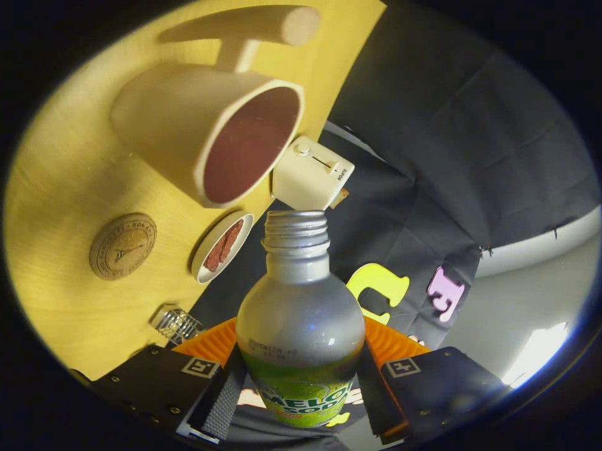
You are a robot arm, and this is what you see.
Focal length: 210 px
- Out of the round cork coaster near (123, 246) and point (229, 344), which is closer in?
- Point (229, 344).
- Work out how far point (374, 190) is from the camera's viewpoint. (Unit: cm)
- 90.2 cm.
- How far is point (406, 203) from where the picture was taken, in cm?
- 92.4 cm.
